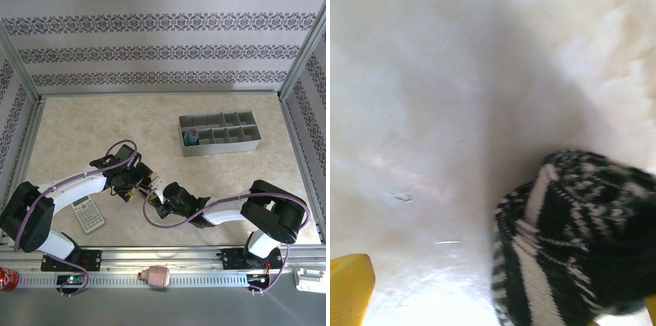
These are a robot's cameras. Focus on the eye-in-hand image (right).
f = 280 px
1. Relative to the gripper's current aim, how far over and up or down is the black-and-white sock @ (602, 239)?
Translate 25 mm to the right and 22 mm up.
